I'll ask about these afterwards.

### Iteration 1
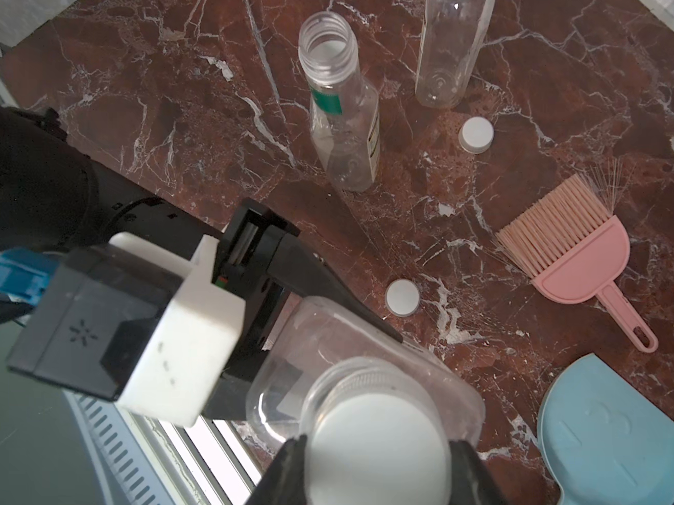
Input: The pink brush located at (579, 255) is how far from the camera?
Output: 36.7 cm
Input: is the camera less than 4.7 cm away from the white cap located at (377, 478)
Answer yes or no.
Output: No

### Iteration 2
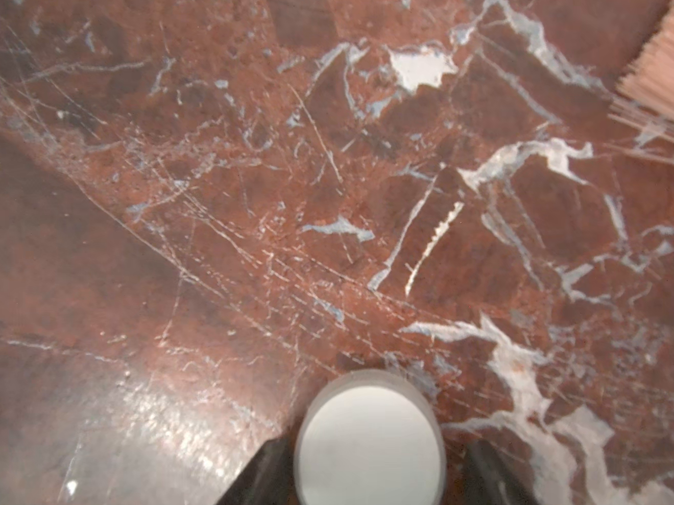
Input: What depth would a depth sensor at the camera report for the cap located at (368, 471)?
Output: 8.5 cm
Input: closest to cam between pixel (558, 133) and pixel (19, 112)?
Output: Pixel (558, 133)
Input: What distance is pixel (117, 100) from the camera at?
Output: 12.4 cm

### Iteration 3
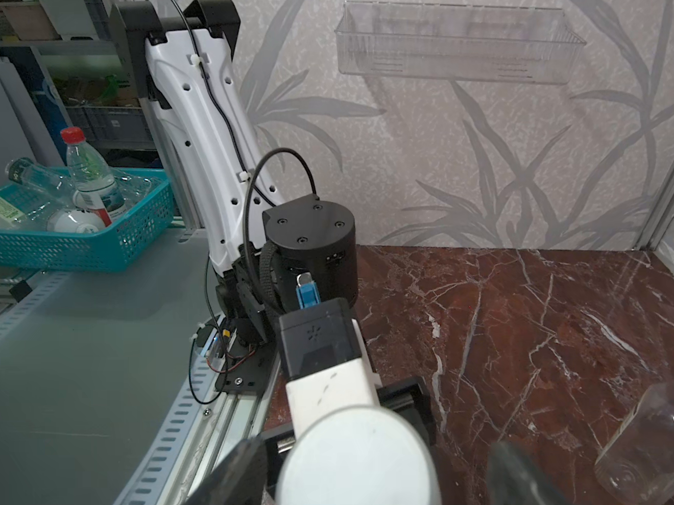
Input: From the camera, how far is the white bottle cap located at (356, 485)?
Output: 8.0 cm
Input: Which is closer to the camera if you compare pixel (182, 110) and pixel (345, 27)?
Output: Pixel (182, 110)
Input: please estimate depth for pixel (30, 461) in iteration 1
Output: 42.4 cm
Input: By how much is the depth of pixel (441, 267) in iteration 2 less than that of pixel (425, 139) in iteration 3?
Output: 57.1 cm
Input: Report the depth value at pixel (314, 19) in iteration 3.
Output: 60.0 cm
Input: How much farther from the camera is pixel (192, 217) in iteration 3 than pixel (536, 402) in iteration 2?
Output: 73.6 cm
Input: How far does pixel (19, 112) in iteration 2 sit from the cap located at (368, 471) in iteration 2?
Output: 15.3 cm
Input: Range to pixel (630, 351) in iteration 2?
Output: 9.2 cm
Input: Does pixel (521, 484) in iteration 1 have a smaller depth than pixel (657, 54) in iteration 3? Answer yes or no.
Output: Yes
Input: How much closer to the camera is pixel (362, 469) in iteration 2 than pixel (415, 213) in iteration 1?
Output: 32.4 cm
